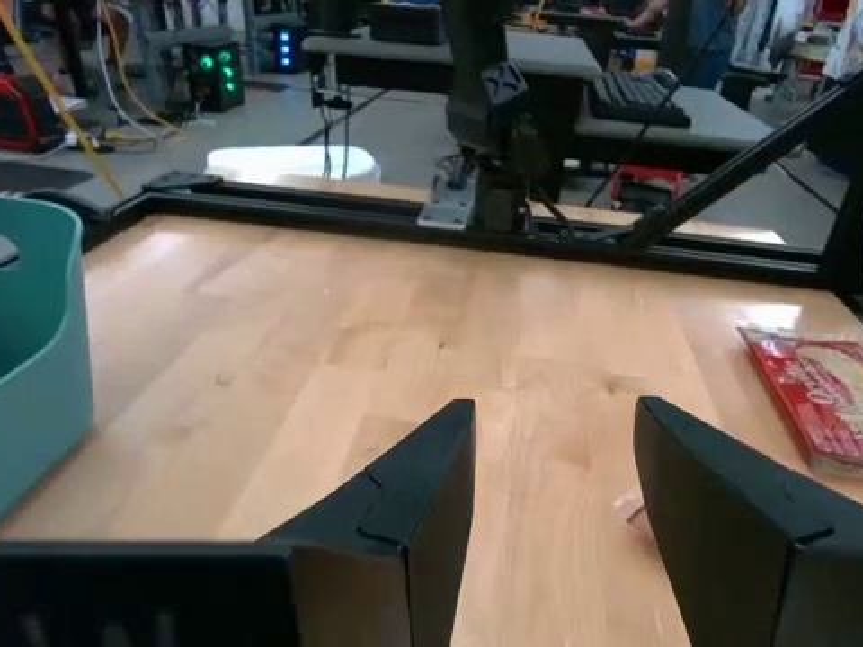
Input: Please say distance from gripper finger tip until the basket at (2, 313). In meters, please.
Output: roughly 0.362 m
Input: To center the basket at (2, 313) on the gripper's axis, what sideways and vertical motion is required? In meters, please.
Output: left by 0.291 m, then down by 0.047 m
